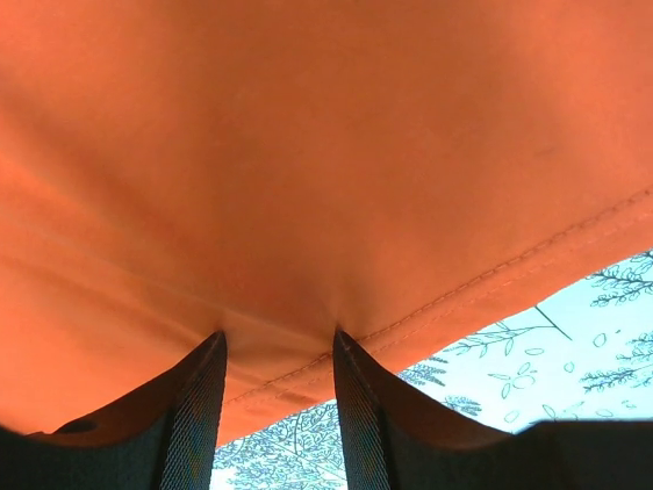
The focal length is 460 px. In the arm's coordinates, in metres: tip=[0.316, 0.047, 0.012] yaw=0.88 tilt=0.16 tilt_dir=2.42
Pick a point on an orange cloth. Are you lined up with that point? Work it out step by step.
Orange cloth: pixel (144, 177)
Where the gripper would land: (278, 337)
Offset right in the image ≈ -0.034 m
Offset up in the image ≈ 0.058 m
Image right, in the arm's axes = (cos(yaw), sin(yaw)) = (cos(0.88), sin(0.88)) = (0.637, 0.771)
Image up, in the arm's axes = (-sin(yaw), cos(yaw)) = (-0.771, 0.637)
Move = offset right × image right + offset up × image up = -0.034 × (0.637, 0.771) + 0.058 × (-0.771, 0.637) = (-0.066, 0.011) m
Target = tip + move = (0.316, 0.047) + (-0.066, 0.011) = (0.250, 0.058) m
Length of the move = √((-0.066)² + 0.011²) = 0.067 m
Lined up (within 0.02 m)? 0.067 ≥ 0.02, so no
